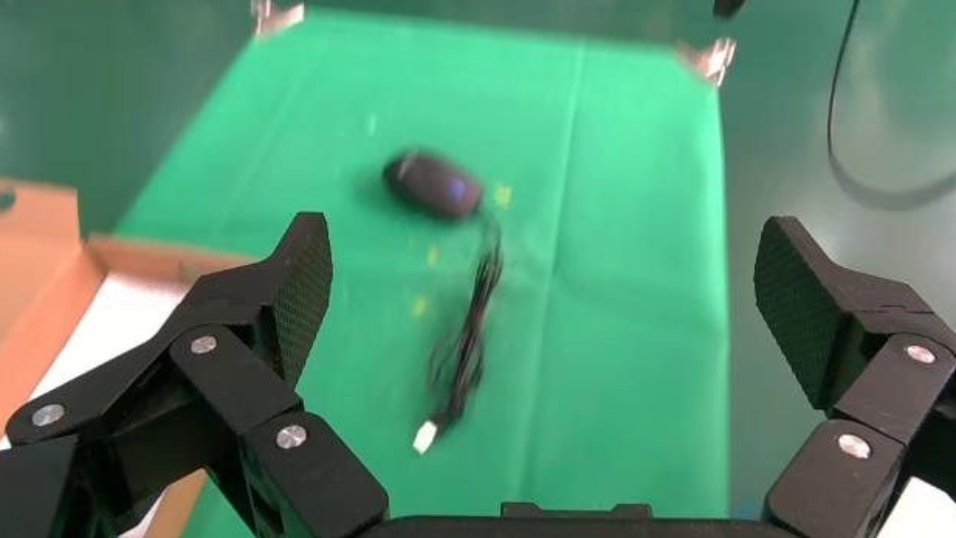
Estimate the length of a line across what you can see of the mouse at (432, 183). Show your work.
True size: about 5.7 cm
Edge pixels: (420, 209), (445, 159)
Size in pixels = sqrt((445 - 420)^2 + (209 - 159)^2) = 56 px
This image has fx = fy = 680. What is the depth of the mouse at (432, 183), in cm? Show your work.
Depth = focal length * true size / size in pixels = 680 * 5.7 / 56 = 69.2 cm
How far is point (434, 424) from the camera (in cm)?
54.4
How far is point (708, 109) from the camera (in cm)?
83.4
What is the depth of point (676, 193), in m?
0.73
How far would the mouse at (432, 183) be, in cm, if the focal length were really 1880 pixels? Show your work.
Depth = focal length * true size / size in pixels = 1880 * 5.7 / 56 = 191.4 cm
